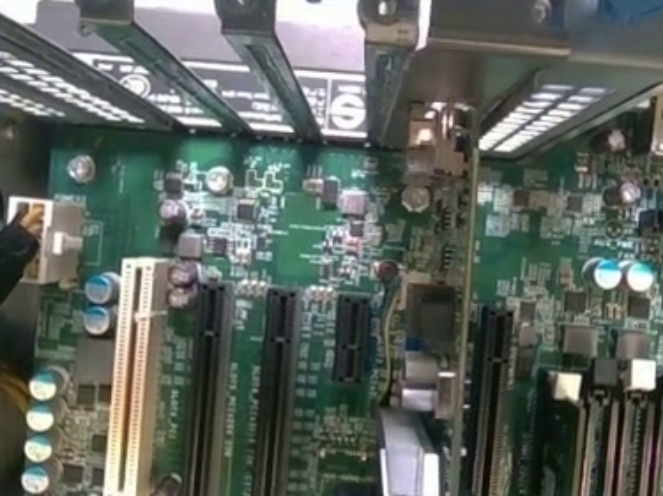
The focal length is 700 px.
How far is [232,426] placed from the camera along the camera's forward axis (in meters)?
0.209

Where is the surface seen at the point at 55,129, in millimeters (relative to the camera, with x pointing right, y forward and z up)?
(-83, 211, 36)

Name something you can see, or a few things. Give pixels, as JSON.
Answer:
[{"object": "gpu", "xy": [444, 341]}]

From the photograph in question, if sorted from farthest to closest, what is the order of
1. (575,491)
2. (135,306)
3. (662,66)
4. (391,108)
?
(135,306) > (575,491) > (391,108) > (662,66)

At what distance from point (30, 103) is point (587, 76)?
134mm

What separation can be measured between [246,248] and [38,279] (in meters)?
0.058

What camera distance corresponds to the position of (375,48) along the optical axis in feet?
0.328

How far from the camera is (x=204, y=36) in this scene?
0.366ft

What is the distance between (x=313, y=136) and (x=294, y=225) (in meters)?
0.027

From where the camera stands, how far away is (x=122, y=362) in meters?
0.197

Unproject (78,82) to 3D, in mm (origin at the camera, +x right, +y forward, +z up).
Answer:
(-53, 148, 35)

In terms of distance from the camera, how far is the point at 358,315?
20.0 centimetres

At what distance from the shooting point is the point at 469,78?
11.3 centimetres

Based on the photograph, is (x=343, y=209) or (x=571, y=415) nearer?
(x=571, y=415)

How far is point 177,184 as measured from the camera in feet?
0.687

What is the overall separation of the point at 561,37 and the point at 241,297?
135 mm

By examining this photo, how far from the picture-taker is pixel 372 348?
206 mm

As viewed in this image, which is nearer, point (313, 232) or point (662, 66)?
point (662, 66)
